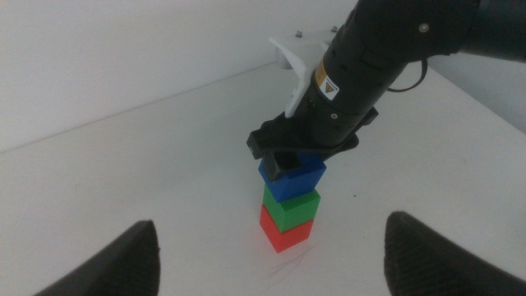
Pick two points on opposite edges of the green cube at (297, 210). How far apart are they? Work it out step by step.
True span ≈ 6.2 cm
Opposite edges: (266, 208), (315, 212)
Apparent span = √((315 − 266)² + (212 − 208)²) = 49 px
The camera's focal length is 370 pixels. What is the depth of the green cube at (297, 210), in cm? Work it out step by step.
Depth = focal length × true span ÷ apparent span = 370 × 6.2 ÷ 49 = 46.8 cm
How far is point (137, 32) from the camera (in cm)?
59.5
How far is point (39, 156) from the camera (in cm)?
60.8
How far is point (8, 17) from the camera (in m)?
0.483
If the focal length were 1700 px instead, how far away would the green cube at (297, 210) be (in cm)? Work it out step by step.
Depth = focal length × true span ÷ apparent span = 1700 × 6.2 ÷ 49 = 215.1 cm
